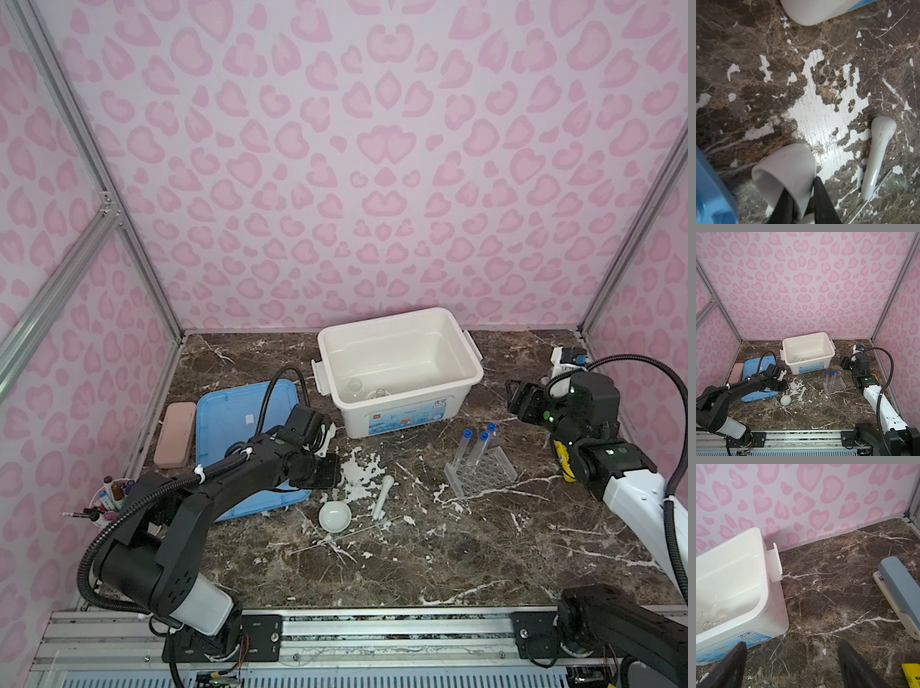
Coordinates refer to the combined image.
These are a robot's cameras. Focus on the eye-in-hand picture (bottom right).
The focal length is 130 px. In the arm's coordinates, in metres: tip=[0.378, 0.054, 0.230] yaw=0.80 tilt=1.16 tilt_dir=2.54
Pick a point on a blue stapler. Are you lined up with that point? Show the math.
Blue stapler: pixel (910, 597)
Where the gripper would land if lowered vertically: (828, 668)
Error right in the image: about 0.170 m
Error up in the image: about 0.091 m
Image right, in the arm's axes = (cos(yaw), sin(yaw)) = (cos(0.80), sin(0.80)) = (0.697, 0.717)
Image up, in the arm's axes = (-sin(yaw), cos(yaw)) = (-0.717, 0.697)
Move = error right * image right + error up * image up = 0.170 * (0.697, 0.717) + 0.091 * (-0.717, 0.697) = (0.053, 0.185) m
Target = tip + move = (0.378, 0.054) + (0.053, 0.185) = (0.431, 0.239) m
Length of the move = sqrt(0.053^2 + 0.185^2) = 0.192 m
Lined up (within 0.02 m)? 0.192 >= 0.02, so no
